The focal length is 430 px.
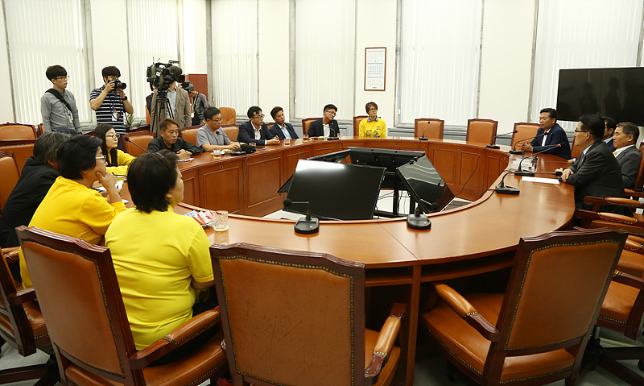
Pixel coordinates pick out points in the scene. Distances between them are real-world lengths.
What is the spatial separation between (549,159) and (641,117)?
66.5 inches

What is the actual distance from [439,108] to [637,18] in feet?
9.15

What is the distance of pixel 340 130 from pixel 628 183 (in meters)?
4.83

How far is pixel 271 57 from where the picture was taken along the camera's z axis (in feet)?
26.7

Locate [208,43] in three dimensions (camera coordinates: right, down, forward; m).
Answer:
(-2.30, -3.01, 8.69)

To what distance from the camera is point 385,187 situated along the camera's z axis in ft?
14.1

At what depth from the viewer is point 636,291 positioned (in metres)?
2.01

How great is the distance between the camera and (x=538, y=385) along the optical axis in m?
1.55

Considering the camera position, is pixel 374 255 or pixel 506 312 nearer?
pixel 506 312

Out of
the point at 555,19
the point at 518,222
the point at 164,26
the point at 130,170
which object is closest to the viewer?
the point at 130,170

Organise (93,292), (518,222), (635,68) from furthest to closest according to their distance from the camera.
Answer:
(635,68)
(518,222)
(93,292)

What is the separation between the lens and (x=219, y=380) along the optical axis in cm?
176

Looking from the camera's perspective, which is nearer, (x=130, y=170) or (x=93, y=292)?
(x=93, y=292)

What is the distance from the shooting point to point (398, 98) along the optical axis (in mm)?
7383

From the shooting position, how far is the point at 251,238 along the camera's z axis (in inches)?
76.6

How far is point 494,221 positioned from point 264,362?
145 cm

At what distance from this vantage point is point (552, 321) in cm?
142

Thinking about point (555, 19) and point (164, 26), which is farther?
point (164, 26)

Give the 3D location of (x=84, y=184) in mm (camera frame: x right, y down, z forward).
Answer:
(-1081, -37, 1954)

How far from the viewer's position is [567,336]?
4.82ft

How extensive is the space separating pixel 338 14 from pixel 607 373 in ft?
22.5

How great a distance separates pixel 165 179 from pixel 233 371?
70 cm

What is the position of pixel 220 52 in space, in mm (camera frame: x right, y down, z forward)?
(-2036, -2823, 8664)
